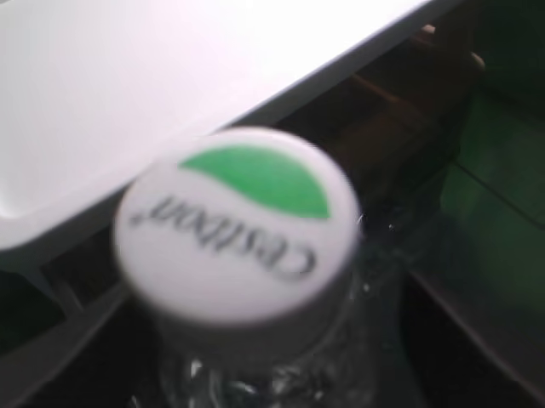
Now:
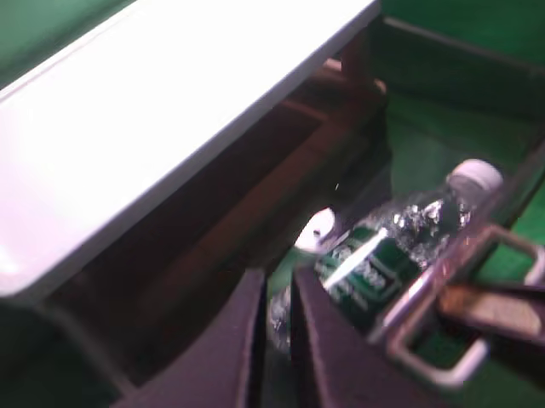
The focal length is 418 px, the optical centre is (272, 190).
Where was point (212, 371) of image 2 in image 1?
on the gripper
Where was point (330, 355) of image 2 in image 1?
on the gripper
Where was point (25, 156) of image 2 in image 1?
[75, 43]
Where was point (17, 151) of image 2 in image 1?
[65, 36]
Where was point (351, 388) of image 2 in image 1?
on the gripper
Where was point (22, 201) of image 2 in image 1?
[74, 94]
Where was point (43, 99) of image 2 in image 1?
out of view
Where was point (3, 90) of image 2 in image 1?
out of view
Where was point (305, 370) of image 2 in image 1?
on the gripper
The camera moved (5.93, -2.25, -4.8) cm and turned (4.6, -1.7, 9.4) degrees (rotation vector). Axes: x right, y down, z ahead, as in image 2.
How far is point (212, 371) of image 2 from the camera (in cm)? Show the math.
In image 1: it moves with the camera, so can't triangulate
Estimated depth ≈ 6.9 cm
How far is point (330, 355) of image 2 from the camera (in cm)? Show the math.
In image 1: it moves with the camera, so can't triangulate
Estimated depth ≈ 7.5 cm
